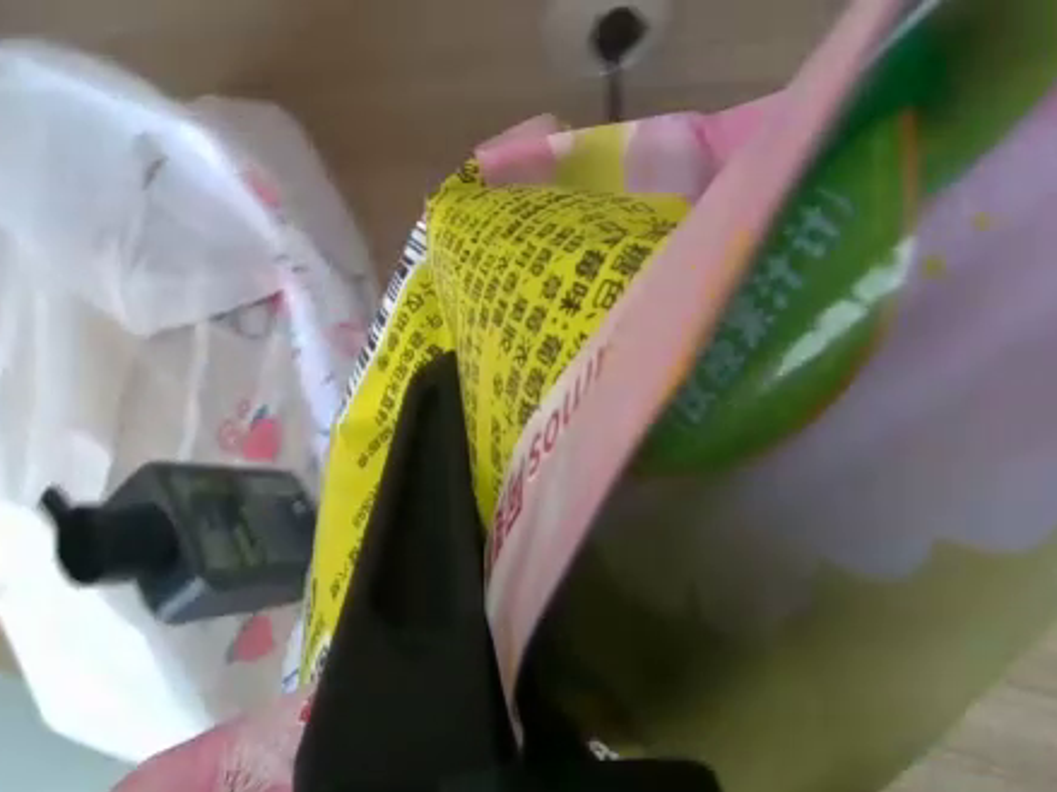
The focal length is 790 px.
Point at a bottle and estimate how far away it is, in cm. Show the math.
Position in the image: (198, 533)
Edge pixels: (178, 465), (178, 622)
Size in pixels = 622 - 465 = 157 px
Physical size ≈ 6.5 cm
Distance = focal length · physical size / size in pixels = 790 · 6.5 / 157 = 32.7 cm
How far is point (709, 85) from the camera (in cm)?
33.4
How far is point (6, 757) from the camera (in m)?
1.517
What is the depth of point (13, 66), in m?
0.344
